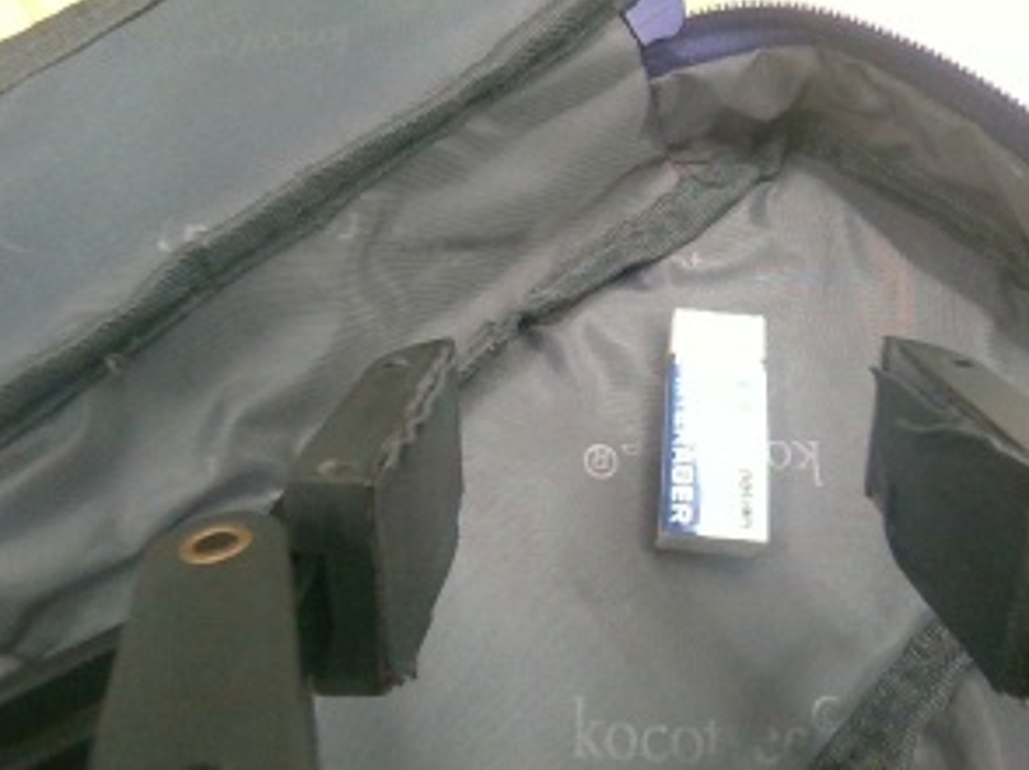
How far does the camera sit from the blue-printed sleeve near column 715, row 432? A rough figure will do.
It's about 0.13 m away.

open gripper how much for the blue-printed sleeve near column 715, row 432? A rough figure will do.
Around 0.02 m across.

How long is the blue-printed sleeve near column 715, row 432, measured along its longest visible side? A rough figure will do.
About 0.04 m.

